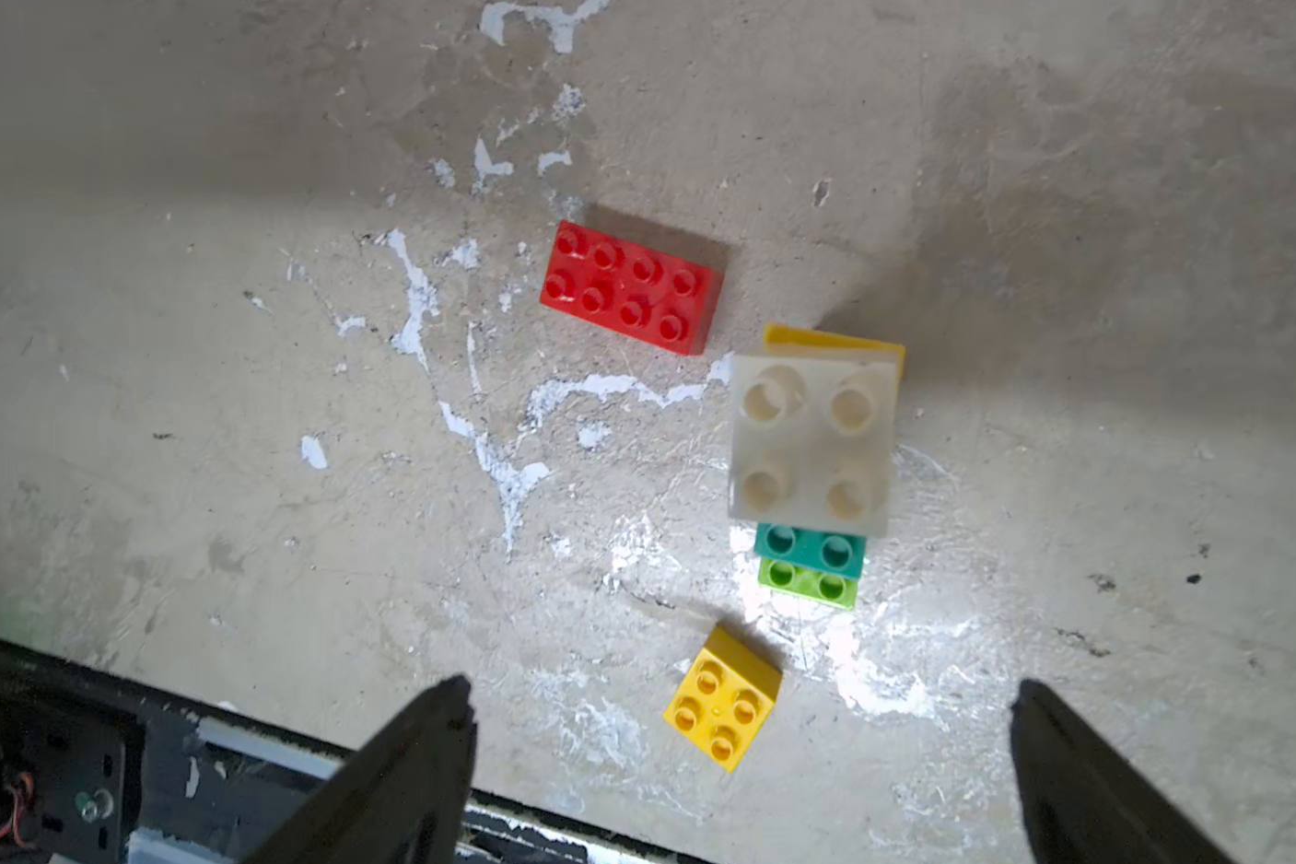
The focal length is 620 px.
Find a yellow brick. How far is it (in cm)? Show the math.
Location: (724, 704)
Edge pixels: (686, 676), (763, 723)
Size in pixels = √((763 − 686)² + (723 − 676)²) = 90 px
Real size ≈ 3.1 cm
Distance = focal length × real size ÷ size in pixels = 620 × 3.1 ÷ 90 = 21.4 cm
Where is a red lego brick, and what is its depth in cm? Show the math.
Location: (619, 286)
Edge pixels: (549, 263), (712, 317)
Size in pixels = √((712 − 549)² + (317 − 263)²) = 172 px
Real size ≈ 6.7 cm
Distance = focal length × real size ÷ size in pixels = 620 × 6.7 ÷ 172 = 24.2 cm
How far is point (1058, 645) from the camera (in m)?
0.22
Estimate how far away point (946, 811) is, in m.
0.23
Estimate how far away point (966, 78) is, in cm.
22.2
